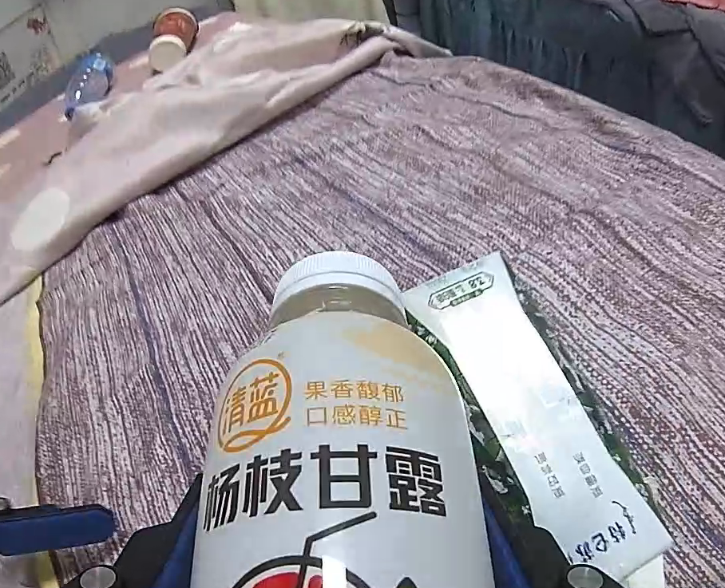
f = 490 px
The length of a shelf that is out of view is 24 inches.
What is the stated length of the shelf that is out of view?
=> The stated length of the shelf is 24 inches.
From the camera, how far is the point near <542, 438>? Reply in plain English.
=> From where the picture was taken, the point near <542, 438> is about 13.6 centimeters away.
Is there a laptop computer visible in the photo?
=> No, there is not.
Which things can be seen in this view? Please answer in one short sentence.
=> The view shows a white-labelled bottle, a green and white packet, a bluish clear bottle, a reddish-brown container with a pale end, and fabric coverings.
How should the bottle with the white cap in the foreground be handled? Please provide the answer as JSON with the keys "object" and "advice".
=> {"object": "bottle with white cap", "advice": "Grip the body firmly but without squeezing hard, and keep it upright while moving it."}
